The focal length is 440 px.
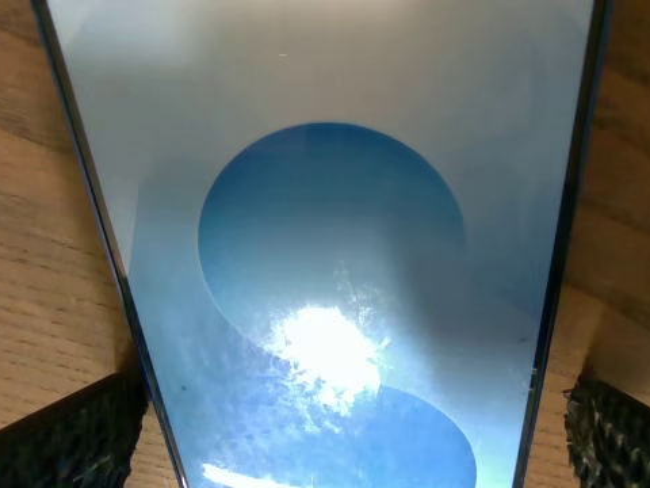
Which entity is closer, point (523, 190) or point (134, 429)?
point (523, 190)

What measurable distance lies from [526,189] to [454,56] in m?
0.024

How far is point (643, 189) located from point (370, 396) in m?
0.063

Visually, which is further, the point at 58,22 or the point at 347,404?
the point at 347,404

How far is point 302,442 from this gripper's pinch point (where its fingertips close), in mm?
14

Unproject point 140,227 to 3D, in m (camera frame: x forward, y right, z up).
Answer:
(0.078, -0.031, 0.003)

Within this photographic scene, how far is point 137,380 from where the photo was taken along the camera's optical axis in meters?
0.097

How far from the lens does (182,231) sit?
0.077 meters

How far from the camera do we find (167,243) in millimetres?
78

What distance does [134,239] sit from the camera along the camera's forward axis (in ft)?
0.259

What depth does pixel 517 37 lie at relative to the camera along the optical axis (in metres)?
0.061

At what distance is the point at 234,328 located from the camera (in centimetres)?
8.4

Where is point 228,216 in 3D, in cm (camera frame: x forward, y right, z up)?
(7.4, -1.6, 0.5)

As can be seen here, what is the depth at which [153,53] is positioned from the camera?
65 millimetres

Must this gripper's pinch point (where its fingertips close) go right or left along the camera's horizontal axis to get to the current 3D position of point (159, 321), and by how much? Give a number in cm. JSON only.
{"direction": "left", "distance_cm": 3.8}

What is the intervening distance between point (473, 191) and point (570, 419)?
59 mm

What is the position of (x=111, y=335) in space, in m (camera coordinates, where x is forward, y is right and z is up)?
(0.092, -0.043, -0.019)

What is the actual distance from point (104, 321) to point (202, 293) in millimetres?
25

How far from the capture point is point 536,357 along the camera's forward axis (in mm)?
85

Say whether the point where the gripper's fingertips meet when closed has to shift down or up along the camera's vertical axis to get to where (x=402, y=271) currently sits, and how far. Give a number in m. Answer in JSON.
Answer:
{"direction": "up", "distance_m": 0.029}

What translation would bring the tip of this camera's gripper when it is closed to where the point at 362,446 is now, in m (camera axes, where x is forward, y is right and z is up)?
(-0.001, 0.002, -0.010)

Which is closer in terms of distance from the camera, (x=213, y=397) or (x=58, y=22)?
(x=58, y=22)

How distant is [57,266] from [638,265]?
109 millimetres

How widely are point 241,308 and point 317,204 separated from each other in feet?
0.082

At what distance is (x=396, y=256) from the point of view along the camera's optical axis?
7.4cm
